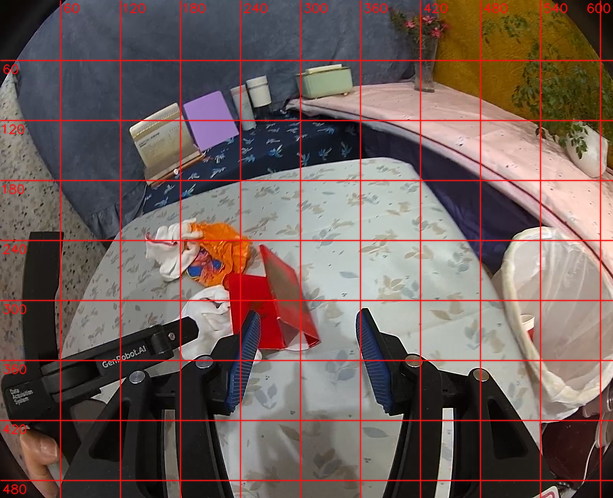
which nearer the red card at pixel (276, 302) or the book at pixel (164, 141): red card
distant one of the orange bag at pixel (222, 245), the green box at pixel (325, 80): green box
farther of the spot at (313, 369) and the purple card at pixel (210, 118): purple card at pixel (210, 118)
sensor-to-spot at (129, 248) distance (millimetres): 390
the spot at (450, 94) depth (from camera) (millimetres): 720
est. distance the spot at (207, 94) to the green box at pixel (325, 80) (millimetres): 462
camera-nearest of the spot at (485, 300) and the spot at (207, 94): spot at (485, 300)
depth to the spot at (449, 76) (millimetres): 726
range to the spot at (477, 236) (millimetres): 556
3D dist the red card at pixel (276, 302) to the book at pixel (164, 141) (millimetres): 865
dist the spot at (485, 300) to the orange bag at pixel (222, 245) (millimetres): 294
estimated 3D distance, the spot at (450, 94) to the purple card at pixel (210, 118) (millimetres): 1022
